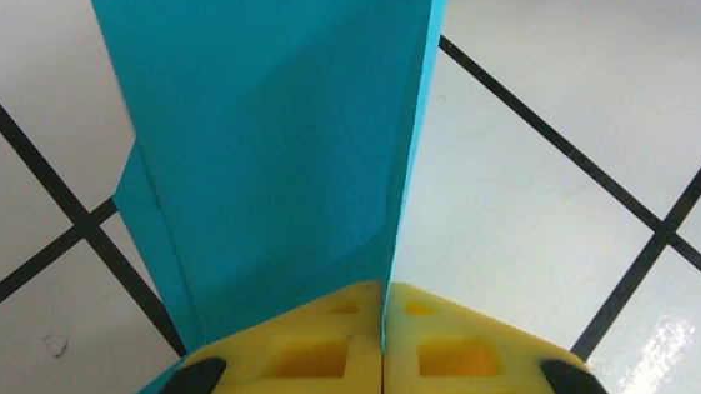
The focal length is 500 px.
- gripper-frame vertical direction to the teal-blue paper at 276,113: up
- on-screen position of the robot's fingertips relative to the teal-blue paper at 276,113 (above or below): below
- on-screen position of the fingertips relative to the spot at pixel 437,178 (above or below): below
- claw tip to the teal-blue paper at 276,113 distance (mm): 55
